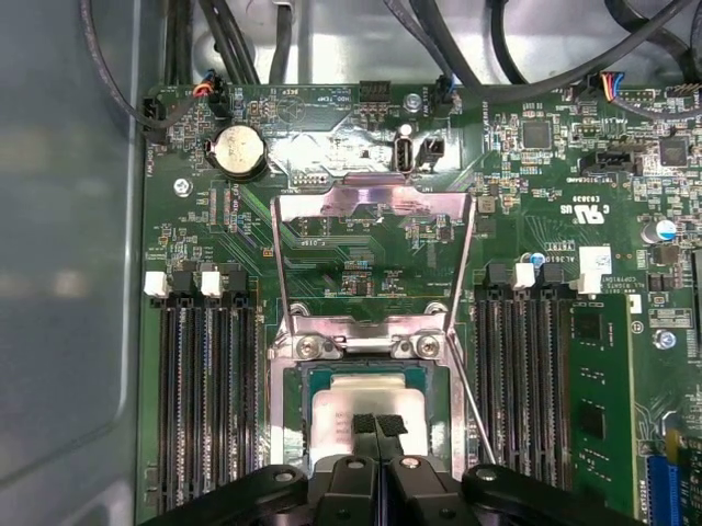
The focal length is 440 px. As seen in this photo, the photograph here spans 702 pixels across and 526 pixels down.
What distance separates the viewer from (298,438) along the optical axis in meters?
0.168

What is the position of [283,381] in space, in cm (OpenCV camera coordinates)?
(-2.5, 4.4, 17.0)

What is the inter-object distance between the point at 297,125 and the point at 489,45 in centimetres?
9.7

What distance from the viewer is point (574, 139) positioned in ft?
0.594

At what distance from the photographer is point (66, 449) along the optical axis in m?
0.131

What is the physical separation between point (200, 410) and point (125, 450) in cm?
3.1

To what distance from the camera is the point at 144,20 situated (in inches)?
7.12

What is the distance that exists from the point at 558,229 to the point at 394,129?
79 mm

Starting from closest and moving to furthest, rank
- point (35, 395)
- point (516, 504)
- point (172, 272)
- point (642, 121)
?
1. point (516, 504)
2. point (35, 395)
3. point (172, 272)
4. point (642, 121)

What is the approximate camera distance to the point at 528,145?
181 millimetres

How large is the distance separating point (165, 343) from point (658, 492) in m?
0.201

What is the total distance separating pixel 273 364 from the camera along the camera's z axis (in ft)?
0.558

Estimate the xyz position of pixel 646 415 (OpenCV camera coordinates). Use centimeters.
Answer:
(12.0, 5.9, 17.3)

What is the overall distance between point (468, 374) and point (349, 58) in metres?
0.147

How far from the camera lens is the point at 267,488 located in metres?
0.099

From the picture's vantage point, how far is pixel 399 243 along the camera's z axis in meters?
0.177

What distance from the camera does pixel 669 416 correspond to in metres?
0.173

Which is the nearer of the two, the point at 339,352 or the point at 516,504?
the point at 516,504

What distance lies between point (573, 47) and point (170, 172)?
18.8 centimetres

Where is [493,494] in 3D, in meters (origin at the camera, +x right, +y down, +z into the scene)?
(0.033, 0.052, 0.099)

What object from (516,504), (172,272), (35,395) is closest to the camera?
(516,504)

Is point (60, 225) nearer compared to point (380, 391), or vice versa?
point (60, 225)
